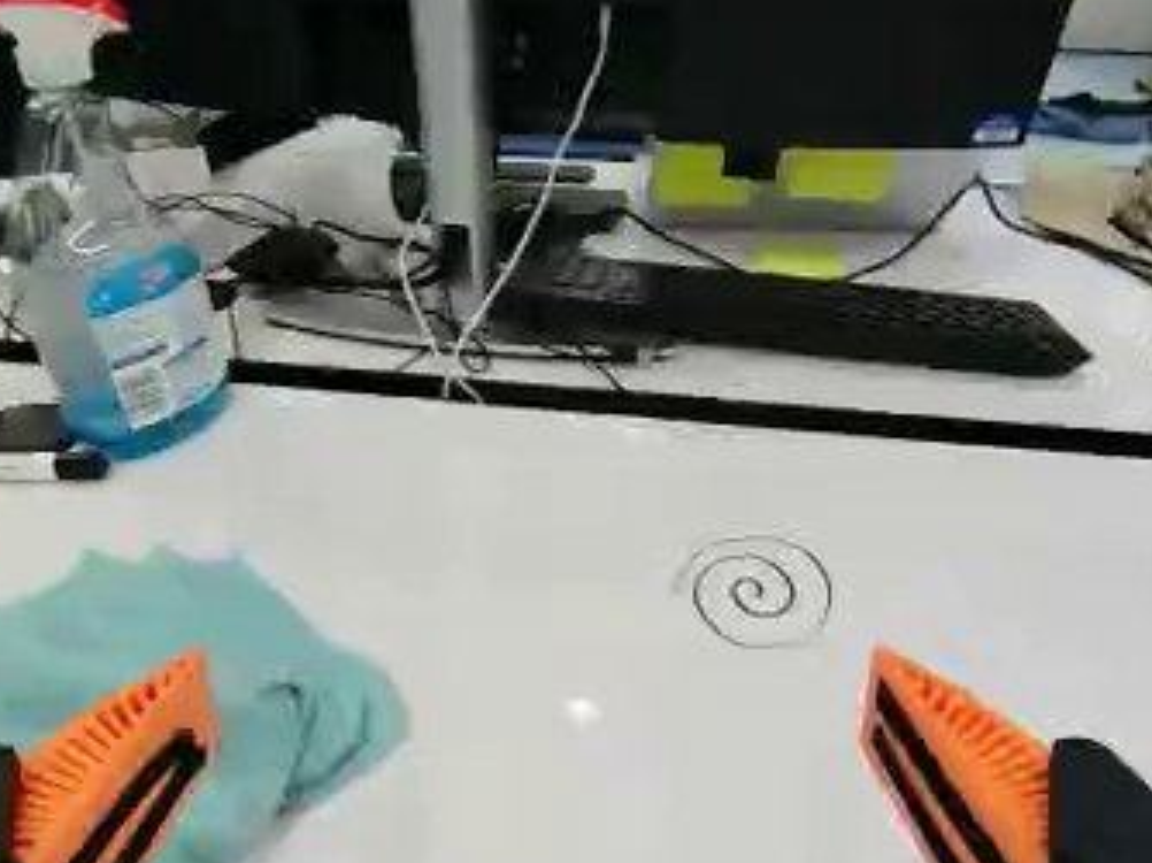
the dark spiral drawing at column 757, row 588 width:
75 millimeters
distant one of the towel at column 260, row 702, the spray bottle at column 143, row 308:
The spray bottle
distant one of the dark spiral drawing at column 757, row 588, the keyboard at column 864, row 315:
The keyboard
